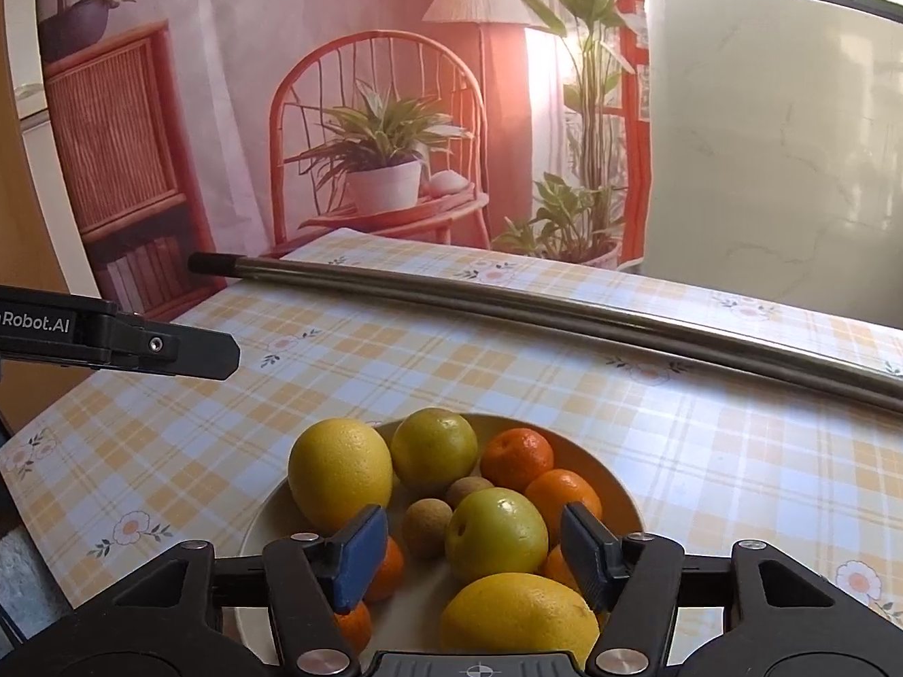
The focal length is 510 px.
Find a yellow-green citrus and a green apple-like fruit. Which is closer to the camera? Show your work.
Yellow-green citrus: pixel (433, 450), depth ≈ 26.4 cm
Green apple-like fruit: pixel (498, 535), depth ≈ 20.7 cm
Depths: 20.7 < 26.4
Closer to the camera: green apple-like fruit
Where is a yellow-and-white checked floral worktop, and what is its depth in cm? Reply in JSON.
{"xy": [736, 484], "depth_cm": 27.3}
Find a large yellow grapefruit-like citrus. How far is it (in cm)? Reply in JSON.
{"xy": [339, 472], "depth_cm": 24.0}
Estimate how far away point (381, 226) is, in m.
0.871
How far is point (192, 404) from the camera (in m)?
0.385
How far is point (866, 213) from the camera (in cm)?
102.1
